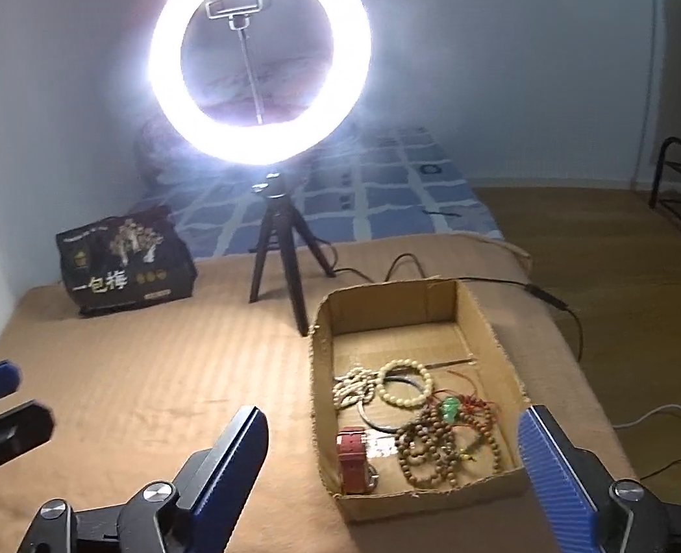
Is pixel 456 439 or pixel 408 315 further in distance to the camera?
pixel 408 315

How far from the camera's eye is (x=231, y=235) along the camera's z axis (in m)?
0.81

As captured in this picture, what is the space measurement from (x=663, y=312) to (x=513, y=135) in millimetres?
1042

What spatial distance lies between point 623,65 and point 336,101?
1.77 m

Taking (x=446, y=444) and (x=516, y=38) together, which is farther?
(x=516, y=38)

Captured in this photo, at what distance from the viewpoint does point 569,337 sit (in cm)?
86.3

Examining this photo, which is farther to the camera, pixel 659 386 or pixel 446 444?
pixel 659 386

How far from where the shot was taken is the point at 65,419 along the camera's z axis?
40.8cm

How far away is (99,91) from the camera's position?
0.92 meters

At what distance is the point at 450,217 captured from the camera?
0.77m

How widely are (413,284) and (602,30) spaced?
5.656 ft

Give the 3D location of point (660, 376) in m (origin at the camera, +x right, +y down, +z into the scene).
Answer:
(0.743, 0.227, 0.691)

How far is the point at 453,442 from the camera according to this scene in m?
0.33

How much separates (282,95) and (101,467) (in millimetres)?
454

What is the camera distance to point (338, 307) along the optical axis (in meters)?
0.47

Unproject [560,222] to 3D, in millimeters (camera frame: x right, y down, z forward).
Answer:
(855, -227, 1389)

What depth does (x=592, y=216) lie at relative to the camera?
1.41m
